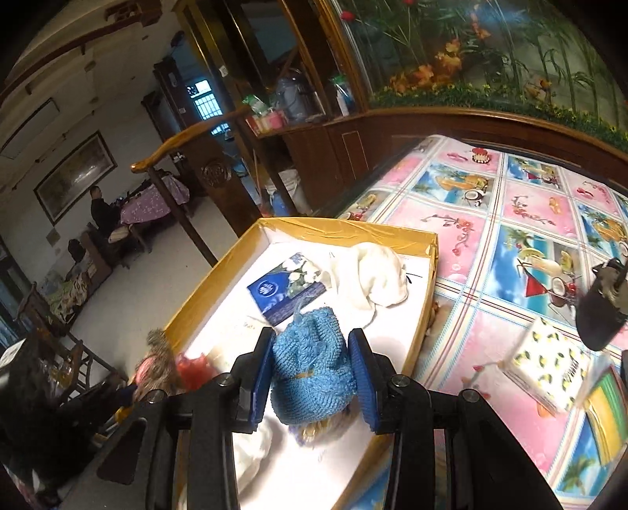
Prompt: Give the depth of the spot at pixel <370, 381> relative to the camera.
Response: 8 cm

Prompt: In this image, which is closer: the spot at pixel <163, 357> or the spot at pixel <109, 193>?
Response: the spot at pixel <163, 357>

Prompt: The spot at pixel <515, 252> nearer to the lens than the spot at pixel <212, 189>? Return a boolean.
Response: true

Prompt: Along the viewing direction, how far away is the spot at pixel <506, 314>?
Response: 17 cm

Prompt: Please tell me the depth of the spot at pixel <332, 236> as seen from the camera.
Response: 28 cm

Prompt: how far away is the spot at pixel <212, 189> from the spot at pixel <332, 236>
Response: 62 cm

